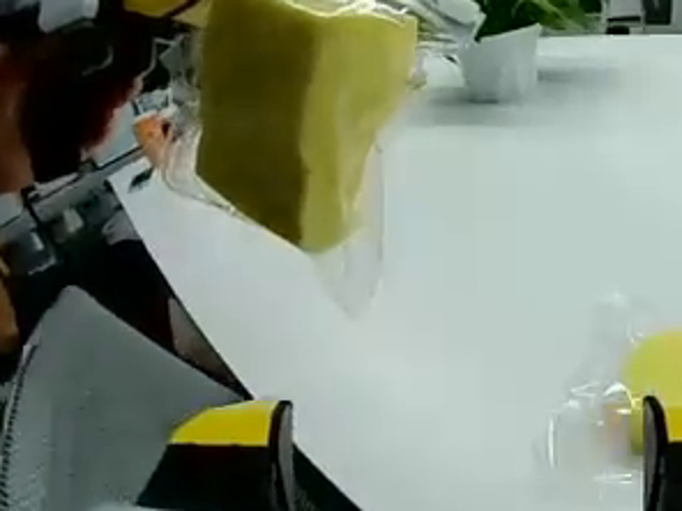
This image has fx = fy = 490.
Q1. am i right that the spot at [247, 339] is further from camera than the spot at [438, 426]
A1. yep

Q2. Is the distance from the camera to the spot at [155, 35] smaller than the distance from the camera to the spot at [528, 217]?
A2. yep

Q3. How far away from the viewer does the spot at [372, 371] sit? (in millimetres)
A3. 357 mm

Q4. Depth check: which is nearer the camera, the spot at [302, 445] or the spot at [332, 40]?
A4. the spot at [332, 40]

Q5. Kindly provide the distance between the spot at [302, 445] and the spot at [438, 426]. (in millimetres)
A5. 96 mm

Q6. How far apart, point to point, are the spot at [332, 40] and the spot at [247, 339]? (in millimetres)
A6. 367 mm

